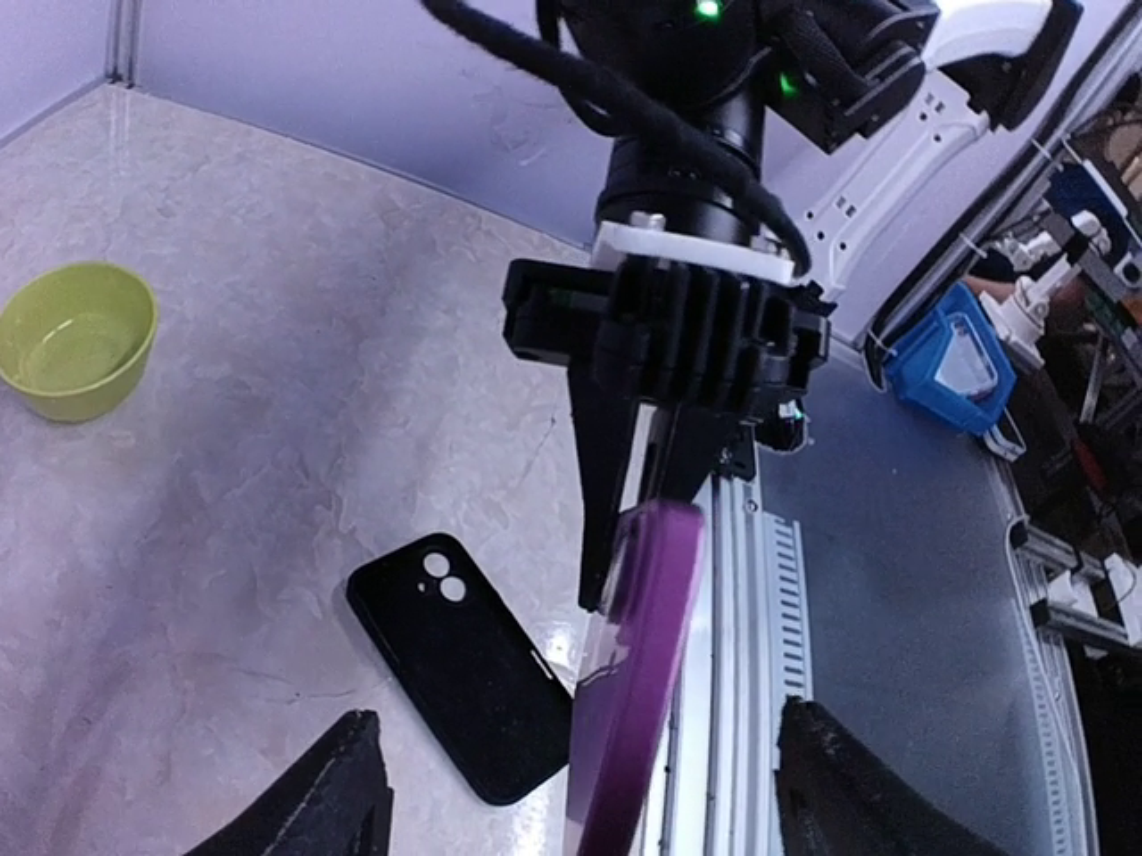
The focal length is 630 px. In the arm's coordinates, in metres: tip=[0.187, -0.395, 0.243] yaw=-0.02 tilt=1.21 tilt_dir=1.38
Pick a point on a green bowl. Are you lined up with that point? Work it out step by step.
Green bowl: pixel (77, 329)
Spot straight below the gripper: (580, 740)
Error right in the picture ~ -0.264 m
Error up in the picture ~ 0.243 m
Picture right, in the arm's axes = (cos(yaw), sin(yaw)) = (cos(-0.02), sin(-0.02)) = (1.000, -0.020)
Picture up, in the arm's axes = (-sin(yaw), cos(yaw)) = (0.020, 1.000)
Move = error right * picture right + error up * picture up = -0.264 * (1.000, -0.020) + 0.243 * (0.020, 1.000) = (-0.259, 0.248) m
New position = tip + move = (0.187, -0.395) + (-0.259, 0.248) = (-0.072, -0.147) m
Distance to move = sqrt((-0.259)**2 + 0.248**2) = 0.359 m
Lined up (within 0.02 m)? 0.359 >= 0.02, so no
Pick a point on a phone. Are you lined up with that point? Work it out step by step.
Phone: pixel (486, 691)
Spot straight below the gripper: (580, 740)
Error right in the picture ~ 0.042 m (as if seen from straight overhead; perspective puts the point's pixel left of the landing spot)
Error up in the picture ~ 0.080 m
Picture right, in the arm's axes = (cos(yaw), sin(yaw)) = (cos(-0.02), sin(-0.02)) = (1.000, -0.020)
Picture up, in the arm's axes = (-sin(yaw), cos(yaw)) = (0.020, 1.000)
Move = error right * picture right + error up * picture up = 0.042 * (1.000, -0.020) + 0.080 * (0.020, 1.000) = (0.044, 0.079) m
New position = tip + move = (0.187, -0.395) + (0.044, 0.079) = (0.231, -0.316) m
Distance to move = sqrt(0.044**2 + 0.079**2) = 0.090 m
Lined up (within 0.02 m)? 0.090 >= 0.02, so no
